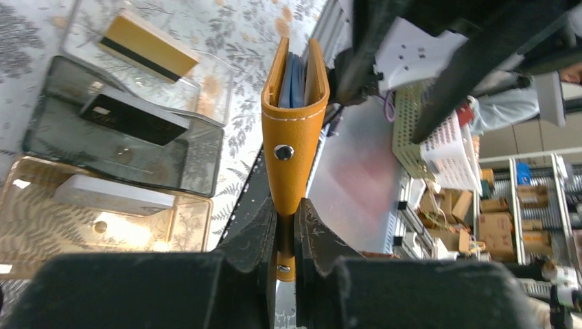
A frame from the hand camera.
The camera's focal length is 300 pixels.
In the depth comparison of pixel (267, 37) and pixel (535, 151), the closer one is pixel (267, 37).
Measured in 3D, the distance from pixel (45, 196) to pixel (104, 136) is 0.075 m.
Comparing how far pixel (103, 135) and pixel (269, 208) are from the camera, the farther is pixel (103, 135).
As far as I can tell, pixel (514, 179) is 3.693 m from the camera.
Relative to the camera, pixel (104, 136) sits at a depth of 0.297 m.
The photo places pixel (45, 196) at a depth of 0.256 m.
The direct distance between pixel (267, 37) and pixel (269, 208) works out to 0.462 m.
